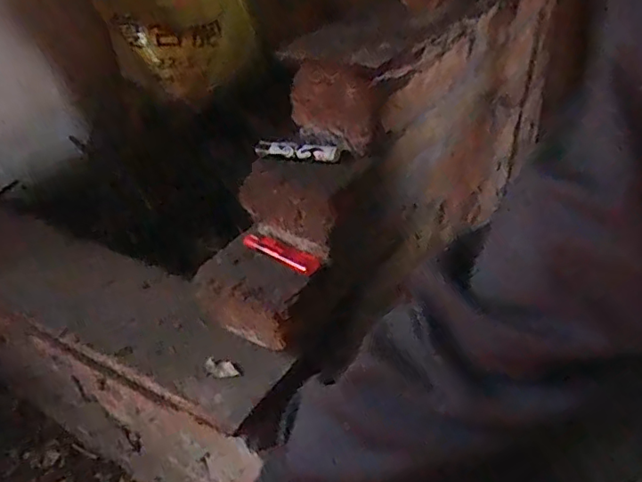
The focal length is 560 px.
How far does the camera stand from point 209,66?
110.8 centimetres

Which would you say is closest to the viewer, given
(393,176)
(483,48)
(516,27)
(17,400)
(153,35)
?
(393,176)

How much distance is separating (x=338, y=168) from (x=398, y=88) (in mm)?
97

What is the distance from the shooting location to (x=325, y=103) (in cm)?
53.4

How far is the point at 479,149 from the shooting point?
0.810 meters

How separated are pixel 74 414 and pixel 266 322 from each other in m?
0.480

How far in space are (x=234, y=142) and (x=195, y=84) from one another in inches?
5.95

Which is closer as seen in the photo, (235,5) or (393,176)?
(393,176)

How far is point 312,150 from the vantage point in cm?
53.8

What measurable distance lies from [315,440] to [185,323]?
9.88 inches

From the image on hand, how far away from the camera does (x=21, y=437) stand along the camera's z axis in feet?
2.949

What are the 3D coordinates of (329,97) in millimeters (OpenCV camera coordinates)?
(9, -137, 528)

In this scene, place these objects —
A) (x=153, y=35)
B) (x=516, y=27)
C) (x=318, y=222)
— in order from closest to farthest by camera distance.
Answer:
(x=318, y=222) → (x=516, y=27) → (x=153, y=35)

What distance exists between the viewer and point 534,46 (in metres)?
0.915

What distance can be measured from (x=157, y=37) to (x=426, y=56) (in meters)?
0.705

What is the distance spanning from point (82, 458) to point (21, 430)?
13.4cm

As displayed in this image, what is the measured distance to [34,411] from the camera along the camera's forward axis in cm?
90.6

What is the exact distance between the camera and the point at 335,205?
0.514 meters

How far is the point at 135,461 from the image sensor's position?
0.777 meters

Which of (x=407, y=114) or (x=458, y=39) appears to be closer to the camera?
(x=407, y=114)

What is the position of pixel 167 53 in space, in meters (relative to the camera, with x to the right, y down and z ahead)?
(-0.290, -0.356, 1.052)

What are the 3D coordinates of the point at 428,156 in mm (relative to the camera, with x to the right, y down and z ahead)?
(126, -99, 648)

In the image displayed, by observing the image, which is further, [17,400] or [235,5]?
[235,5]
